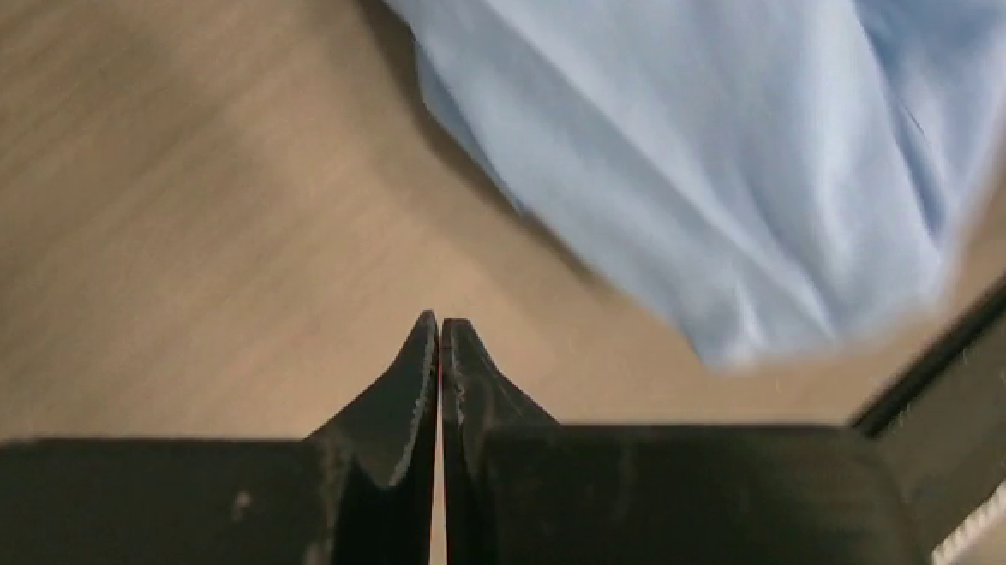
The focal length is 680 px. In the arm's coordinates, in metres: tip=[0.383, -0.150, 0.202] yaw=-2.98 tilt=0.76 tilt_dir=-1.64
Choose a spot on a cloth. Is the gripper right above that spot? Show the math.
Cloth: at (715, 47)
Spot straight below the gripper: (363, 227)
Gap right in the picture ~ 0.099 m
Gap up in the picture ~ 0.071 m
Picture right, in the arm's axes = (cos(yaw), sin(yaw)) = (cos(-2.98), sin(-2.98)) = (-0.987, -0.161)
Picture up, in the arm's axes = (-sin(yaw), cos(yaw)) = (0.161, -0.987)
Move = gap right * picture right + gap up * picture up = 0.099 * (-0.987, -0.161) + 0.071 * (0.161, -0.987) = (-0.086, -0.086) m
Target = tip + move = (0.383, -0.150) + (-0.086, -0.086) = (0.297, -0.236) m
Length of the move = sqrt((-0.086)**2 + (-0.086)**2) = 0.122 m
Lined up (within 0.02 m)? 0.122 >= 0.02, so no
